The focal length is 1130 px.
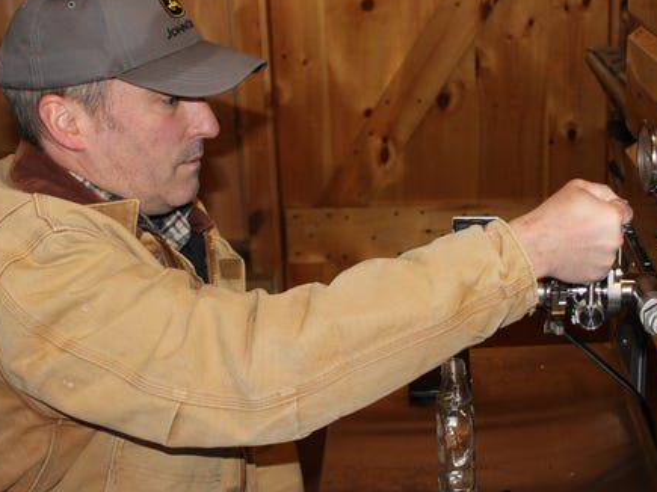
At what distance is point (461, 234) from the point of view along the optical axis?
1.19m

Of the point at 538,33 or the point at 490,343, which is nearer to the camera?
the point at 490,343

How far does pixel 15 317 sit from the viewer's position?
123 centimetres

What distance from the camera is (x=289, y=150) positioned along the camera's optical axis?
389cm

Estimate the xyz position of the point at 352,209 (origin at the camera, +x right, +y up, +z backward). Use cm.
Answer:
(8, 13, -393)

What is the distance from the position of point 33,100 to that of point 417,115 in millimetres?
2406

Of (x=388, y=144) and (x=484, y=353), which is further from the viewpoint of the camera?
(x=388, y=144)

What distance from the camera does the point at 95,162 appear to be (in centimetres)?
154

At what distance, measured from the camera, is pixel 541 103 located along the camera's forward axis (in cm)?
379

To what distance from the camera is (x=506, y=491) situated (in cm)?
155

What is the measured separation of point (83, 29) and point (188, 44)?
0.55ft

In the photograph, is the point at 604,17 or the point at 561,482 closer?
the point at 561,482

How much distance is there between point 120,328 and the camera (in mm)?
1189

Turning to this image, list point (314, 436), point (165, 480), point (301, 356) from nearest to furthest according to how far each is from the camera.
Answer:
point (301, 356) → point (165, 480) → point (314, 436)

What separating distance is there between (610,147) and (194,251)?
1.91 metres

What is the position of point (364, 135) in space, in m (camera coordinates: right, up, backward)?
(0.12, 0.38, -3.84)

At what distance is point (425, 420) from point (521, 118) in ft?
7.27

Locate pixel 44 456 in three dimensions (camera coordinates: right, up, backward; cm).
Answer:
(-36, -27, -146)

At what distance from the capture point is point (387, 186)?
154 inches

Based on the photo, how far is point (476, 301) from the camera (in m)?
1.17

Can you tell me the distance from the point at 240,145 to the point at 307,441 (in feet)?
4.42

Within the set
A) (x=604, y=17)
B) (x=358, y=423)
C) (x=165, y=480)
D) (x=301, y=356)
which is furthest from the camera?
(x=604, y=17)

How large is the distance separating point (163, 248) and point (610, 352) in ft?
3.04
